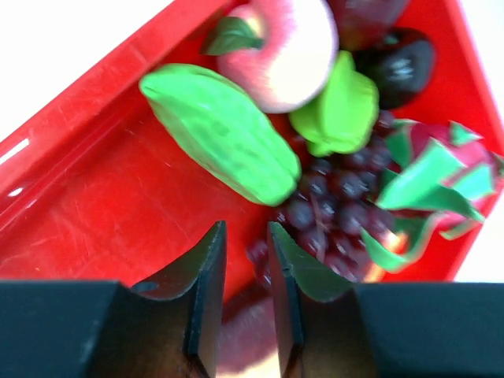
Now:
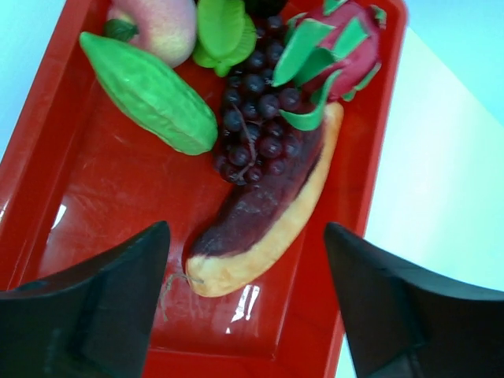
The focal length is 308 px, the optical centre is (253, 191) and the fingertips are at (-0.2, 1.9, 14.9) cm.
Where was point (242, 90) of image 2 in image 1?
[333, 184]
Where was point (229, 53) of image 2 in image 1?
[343, 138]
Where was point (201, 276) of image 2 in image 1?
out of view
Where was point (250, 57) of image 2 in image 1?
[359, 151]
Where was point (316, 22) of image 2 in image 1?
[445, 149]
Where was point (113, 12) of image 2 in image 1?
[242, 11]
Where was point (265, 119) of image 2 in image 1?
[340, 230]
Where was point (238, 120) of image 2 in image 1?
[307, 219]
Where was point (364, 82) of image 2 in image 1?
[452, 233]
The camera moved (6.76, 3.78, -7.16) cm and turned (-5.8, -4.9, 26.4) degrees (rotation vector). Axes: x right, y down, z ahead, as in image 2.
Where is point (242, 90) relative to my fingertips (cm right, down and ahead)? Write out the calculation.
Same point in image 1: (333, 184)
Lens distortion: small
Without the rotation = (333, 184) rotated by (5.8, 4.9, -26.4) degrees = (343, 111)
Shift in x = 343 - 242 = 101 px
Pixels from centre = 343 - 253 = 90 px
Depth = (focal length * move right - pixels from centre * move ahead) / shift = (308 * 6.76 - 90 * (-7.16)) / 101 = (2082.08 - (-644.4)) / 101 = 2726.48 / 101 = 27.0 cm
Right of the camera = (x - centre x) * depth / focal length = (242 - 253) * 27.0 / 308 = -1.0 cm
Down from the camera = (y - centre y) * depth / focal length = (90 - 191) * 27.0 / 308 = -8.9 cm
Offset = (right, down, depth) - fingertips = (-1.0, -8.9, 27.0) - (-0.2, 1.9, 14.9) = (-0.8, -10.8, 12.1) cm
Would the fingertips close on that exact spot? no
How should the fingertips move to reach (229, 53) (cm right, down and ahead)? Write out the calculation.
Same point in image 1: (343, 138)
Lens distortion: small
Without the rotation = (343, 138) rotated by (5.8, 4.9, -26.4) degrees = (332, 61)
Shift in x = 332 - 229 = 103 px
Pixels from centre = 332 - 253 = 79 px
Depth = (focal length * move right - pixels from centre * move ahead) / shift = (308 * 6.76 - 79 * (-7.16)) / 103 = (2082.08 - (-565.64)) / 103 = 2647.72 / 103 = 25.7 cm
Right of the camera: about -2.0 cm
Down from the camera: about -11.7 cm
Offset = (right, down, depth) - fingertips = (-2.0, -11.7, 25.7) - (-0.2, 1.9, 14.9) = (-1.8, -13.6, 10.8) cm
Would the fingertips close on that exact spot? no
